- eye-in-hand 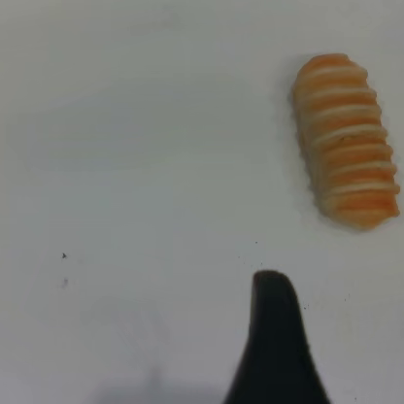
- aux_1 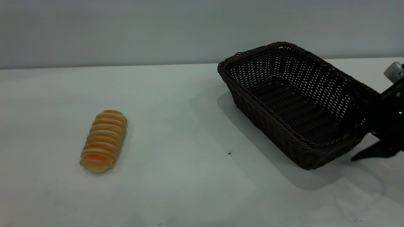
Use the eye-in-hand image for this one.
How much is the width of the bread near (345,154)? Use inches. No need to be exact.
~3 inches
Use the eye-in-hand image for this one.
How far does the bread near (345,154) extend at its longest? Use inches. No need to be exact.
~6 inches
